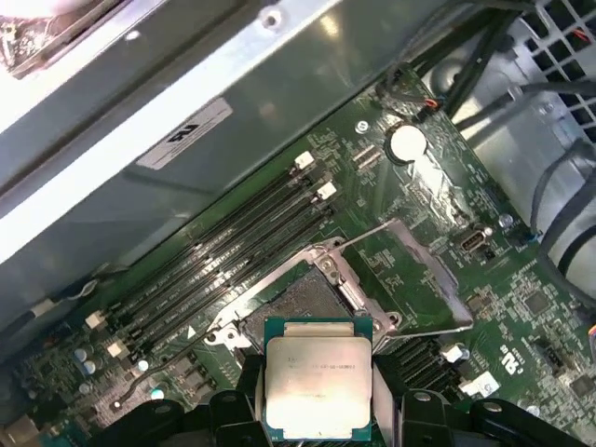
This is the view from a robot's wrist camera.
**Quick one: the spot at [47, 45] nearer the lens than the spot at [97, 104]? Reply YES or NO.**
NO

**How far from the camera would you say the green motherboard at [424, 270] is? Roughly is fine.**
around 22 cm

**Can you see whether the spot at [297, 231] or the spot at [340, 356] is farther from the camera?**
the spot at [297, 231]

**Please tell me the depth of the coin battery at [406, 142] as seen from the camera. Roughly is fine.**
around 21 cm

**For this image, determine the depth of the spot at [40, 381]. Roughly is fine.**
around 23 cm

